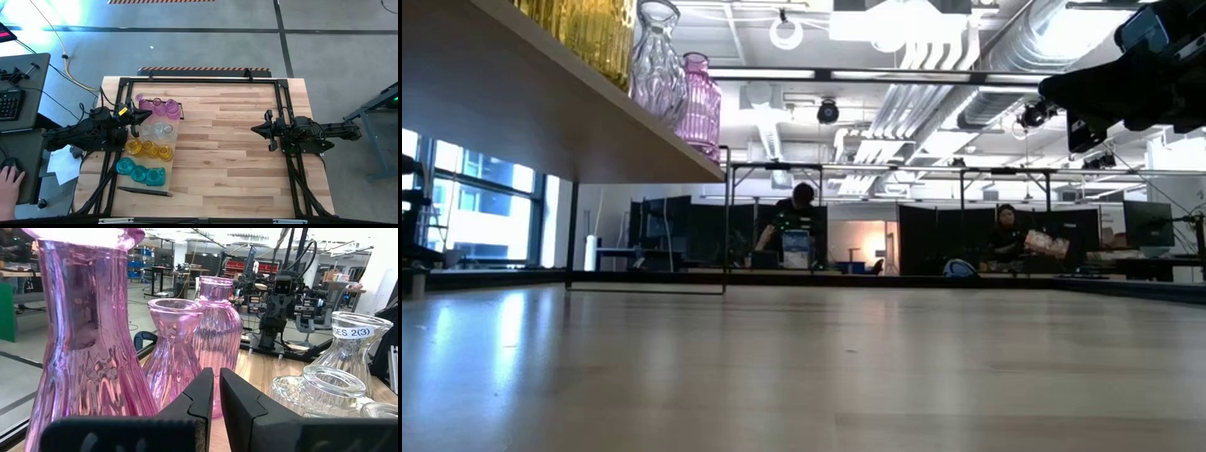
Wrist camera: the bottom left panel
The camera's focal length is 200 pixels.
Operator: Quick one: depth of the pink vases @ (x=174, y=346)? (in m) A rough figure will do.
Robot: 0.14 metres
Operator: Does the pink vases @ (x=174, y=346) sit on the left-hand side of the gripper in this picture? Return a boolean.
Robot: true
